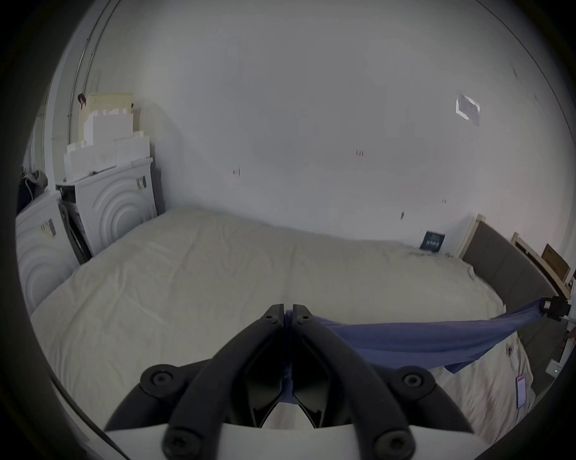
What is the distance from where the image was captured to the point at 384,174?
2.689 ft

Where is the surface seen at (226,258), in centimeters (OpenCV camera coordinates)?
(-23.9, 11.1, 66.6)

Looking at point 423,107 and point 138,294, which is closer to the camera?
point 138,294

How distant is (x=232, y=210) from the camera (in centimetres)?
106.3

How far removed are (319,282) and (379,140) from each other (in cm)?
73.9

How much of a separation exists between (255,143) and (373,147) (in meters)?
0.613

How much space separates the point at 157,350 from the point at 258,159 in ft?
3.027

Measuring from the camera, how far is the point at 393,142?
738 millimetres

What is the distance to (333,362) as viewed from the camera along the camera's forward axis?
55 mm

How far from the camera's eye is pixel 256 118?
804 mm

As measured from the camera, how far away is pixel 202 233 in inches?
31.63

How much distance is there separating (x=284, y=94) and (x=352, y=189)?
1.991 ft

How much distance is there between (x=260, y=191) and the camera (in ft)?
3.217

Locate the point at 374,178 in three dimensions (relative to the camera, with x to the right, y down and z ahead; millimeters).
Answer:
(452, -271, 840)

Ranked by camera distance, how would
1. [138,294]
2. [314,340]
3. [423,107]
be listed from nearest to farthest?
1. [314,340]
2. [138,294]
3. [423,107]

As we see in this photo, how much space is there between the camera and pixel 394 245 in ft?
3.039

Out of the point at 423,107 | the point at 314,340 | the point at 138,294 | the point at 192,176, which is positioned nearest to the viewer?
the point at 314,340

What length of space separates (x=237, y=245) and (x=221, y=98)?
0.811m

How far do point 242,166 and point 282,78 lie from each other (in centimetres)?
52.5

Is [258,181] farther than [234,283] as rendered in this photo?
Yes

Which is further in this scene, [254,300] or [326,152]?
[326,152]

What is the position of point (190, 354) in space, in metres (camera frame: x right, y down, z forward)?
(-0.234, 0.298, 0.318)
